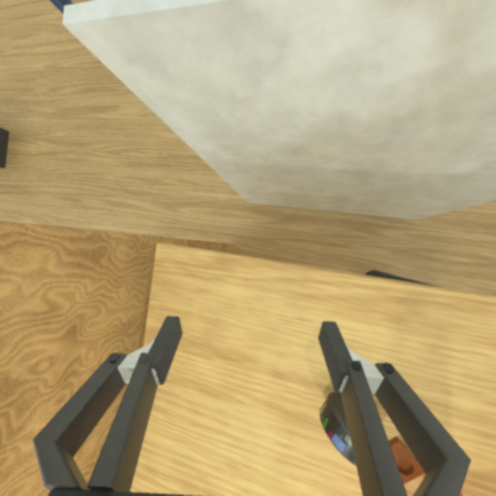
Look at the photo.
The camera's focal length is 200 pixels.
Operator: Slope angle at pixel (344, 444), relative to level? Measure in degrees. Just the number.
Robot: 27
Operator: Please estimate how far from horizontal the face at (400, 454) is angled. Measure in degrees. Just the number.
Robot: 0
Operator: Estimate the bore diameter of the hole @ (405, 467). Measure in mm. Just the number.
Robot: 22
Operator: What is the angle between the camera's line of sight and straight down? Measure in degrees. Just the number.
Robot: 13
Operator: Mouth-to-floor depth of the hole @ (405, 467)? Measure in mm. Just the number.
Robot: 8
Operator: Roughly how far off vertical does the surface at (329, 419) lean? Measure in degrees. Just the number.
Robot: 26
